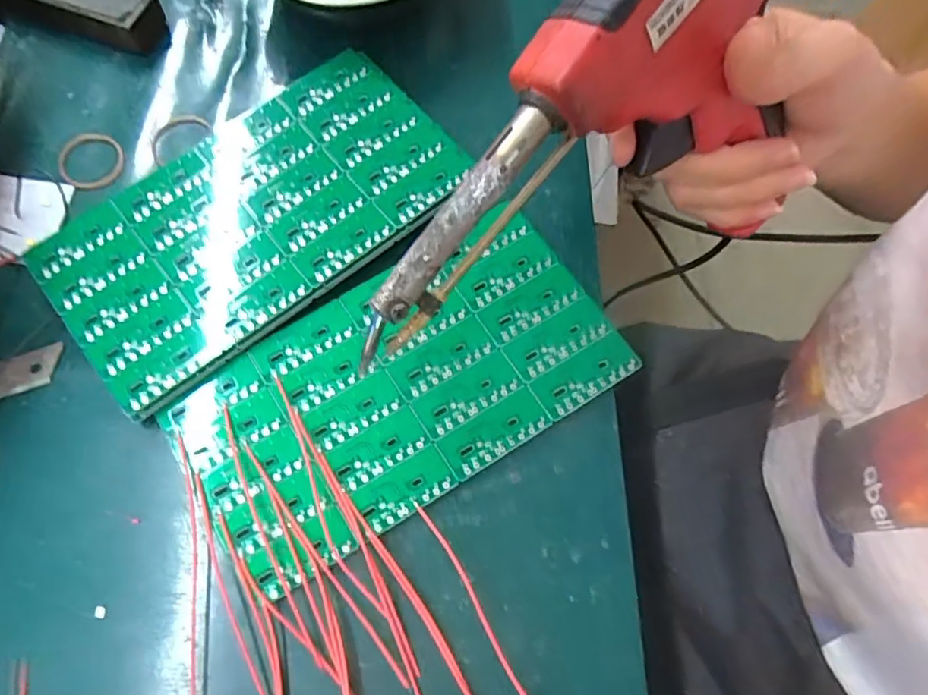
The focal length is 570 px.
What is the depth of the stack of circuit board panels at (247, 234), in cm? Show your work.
Endpoints: (76, 344), (417, 105)
Real size: about 19.8 cm
Size in pixels = sqrt((417 - 76)^2 + (344 - 105)^2) = 416 px
Distance from the camera = focal length * real size / size in pixels = 570 * 19.8 / 416 = 27.1 cm
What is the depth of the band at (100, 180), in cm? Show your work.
Endpoints: (57, 161), (126, 161)
Real size: about 3.6 cm
Size in pixels = 126 - 57 = 69 px
Distance from the camera = focal length * real size / size in pixels = 570 * 3.6 / 69 = 29.7 cm
